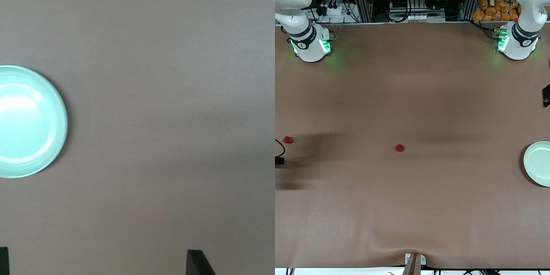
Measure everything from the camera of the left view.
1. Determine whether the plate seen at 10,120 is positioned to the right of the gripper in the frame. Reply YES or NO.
NO
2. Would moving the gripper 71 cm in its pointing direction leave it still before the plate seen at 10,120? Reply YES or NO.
NO
